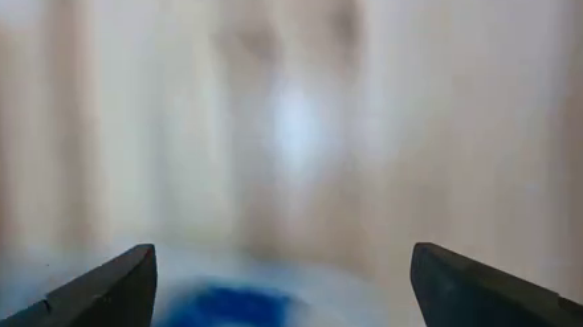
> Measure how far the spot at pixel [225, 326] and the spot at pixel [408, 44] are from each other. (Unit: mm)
190 mm
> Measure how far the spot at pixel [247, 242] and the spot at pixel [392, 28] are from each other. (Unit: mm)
141 mm
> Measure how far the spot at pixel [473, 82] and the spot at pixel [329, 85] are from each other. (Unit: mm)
70 mm
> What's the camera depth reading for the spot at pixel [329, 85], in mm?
238 mm
